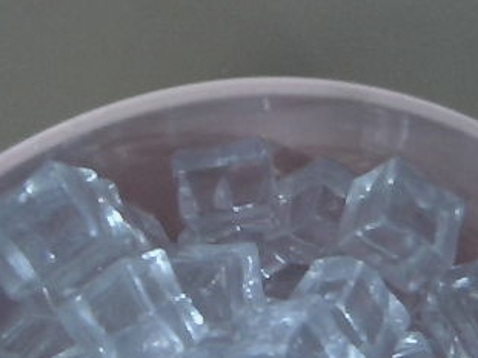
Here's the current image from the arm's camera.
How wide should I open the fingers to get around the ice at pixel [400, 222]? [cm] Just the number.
3.2
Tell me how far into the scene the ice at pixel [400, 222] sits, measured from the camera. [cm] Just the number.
17.9
